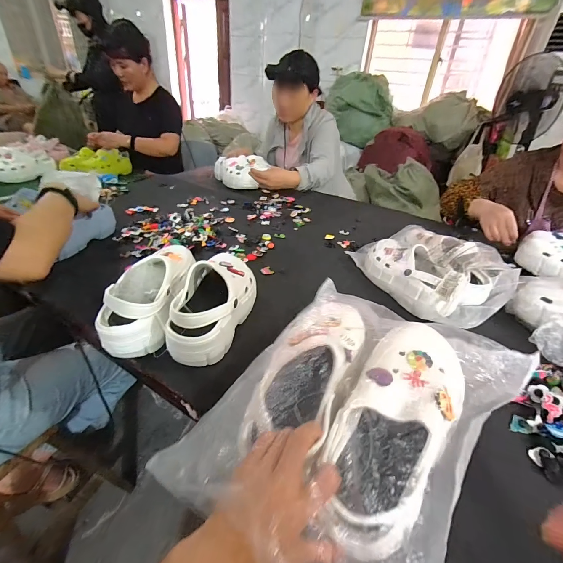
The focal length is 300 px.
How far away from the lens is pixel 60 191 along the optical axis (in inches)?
22.27

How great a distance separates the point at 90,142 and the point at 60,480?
1366 mm

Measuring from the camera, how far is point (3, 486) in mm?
660

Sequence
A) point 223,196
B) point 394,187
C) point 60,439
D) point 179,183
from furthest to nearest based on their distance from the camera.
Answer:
point 394,187 → point 179,183 → point 223,196 → point 60,439

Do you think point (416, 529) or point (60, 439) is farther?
point (60, 439)

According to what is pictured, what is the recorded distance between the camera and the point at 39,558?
0.773 metres

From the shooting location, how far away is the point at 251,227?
0.887m

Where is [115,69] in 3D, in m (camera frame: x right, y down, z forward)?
(-0.769, -0.984, 1.386)

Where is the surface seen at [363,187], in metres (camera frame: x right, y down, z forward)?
(0.605, -0.692, 2.207)

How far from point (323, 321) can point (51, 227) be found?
47.7 cm

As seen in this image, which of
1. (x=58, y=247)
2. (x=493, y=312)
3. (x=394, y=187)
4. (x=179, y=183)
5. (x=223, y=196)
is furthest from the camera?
(x=394, y=187)

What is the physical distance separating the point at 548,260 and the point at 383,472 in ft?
2.445

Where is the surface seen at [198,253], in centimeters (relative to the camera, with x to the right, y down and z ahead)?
(-20.1, -6.7, 72.3)

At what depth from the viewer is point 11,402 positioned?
22.13 inches

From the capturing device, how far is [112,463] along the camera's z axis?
3.059 feet

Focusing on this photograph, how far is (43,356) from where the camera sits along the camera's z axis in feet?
2.140

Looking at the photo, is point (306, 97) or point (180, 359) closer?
point (180, 359)

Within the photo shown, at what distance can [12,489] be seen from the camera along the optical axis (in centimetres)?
67.8

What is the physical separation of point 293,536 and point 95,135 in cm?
169.2

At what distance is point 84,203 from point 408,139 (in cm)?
239.0

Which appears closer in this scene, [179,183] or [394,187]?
[179,183]

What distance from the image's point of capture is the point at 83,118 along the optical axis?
7.219ft

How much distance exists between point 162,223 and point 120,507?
0.881 meters
